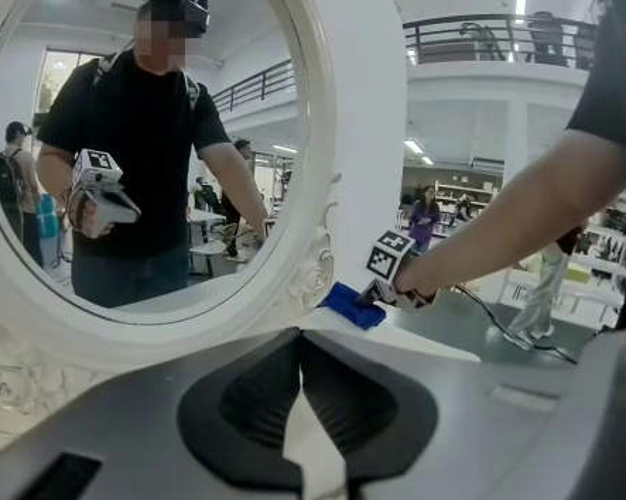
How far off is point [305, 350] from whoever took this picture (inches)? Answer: 4 inches
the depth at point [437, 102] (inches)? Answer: 89 inches
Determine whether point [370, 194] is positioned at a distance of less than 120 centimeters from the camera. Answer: yes
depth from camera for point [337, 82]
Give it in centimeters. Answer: 35 centimeters
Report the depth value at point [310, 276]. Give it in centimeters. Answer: 45 centimeters
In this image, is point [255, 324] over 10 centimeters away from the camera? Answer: yes
